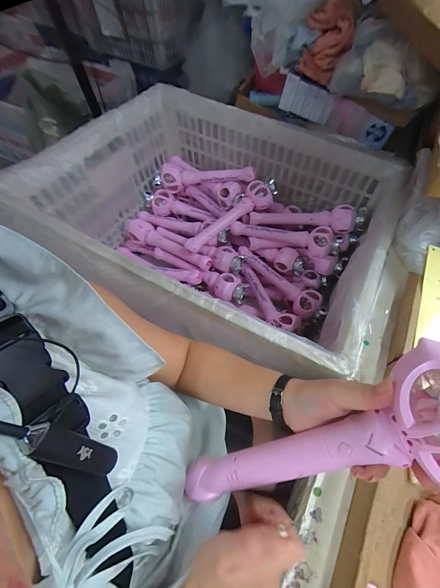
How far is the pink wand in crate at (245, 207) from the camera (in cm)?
85.1
